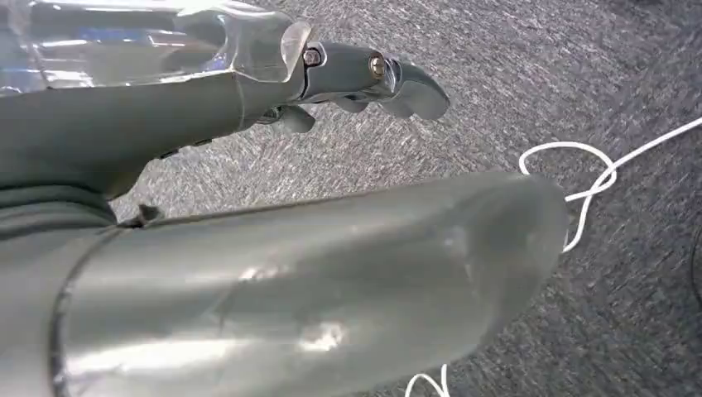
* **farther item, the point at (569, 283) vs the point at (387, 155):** The point at (387, 155)
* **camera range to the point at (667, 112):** 534mm
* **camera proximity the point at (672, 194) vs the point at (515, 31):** The point at (672, 194)
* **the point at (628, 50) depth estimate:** 556mm
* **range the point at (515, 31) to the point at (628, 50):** 177mm
